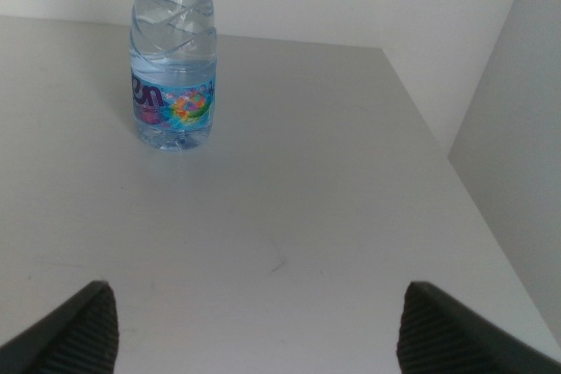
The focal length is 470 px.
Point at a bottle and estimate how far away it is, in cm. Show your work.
Pixel: (172, 31)
Edge pixels: (132, 75), (214, 75)
Size in the image = 214 - 132 = 82 px
Physical size ≈ 6.1 cm
Distance from the camera = focal length · physical size / size in the image = 470 · 6.1 / 82 = 35.0 cm
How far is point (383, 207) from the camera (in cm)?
35.0
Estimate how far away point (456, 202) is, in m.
0.364
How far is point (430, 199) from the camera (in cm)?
36.3
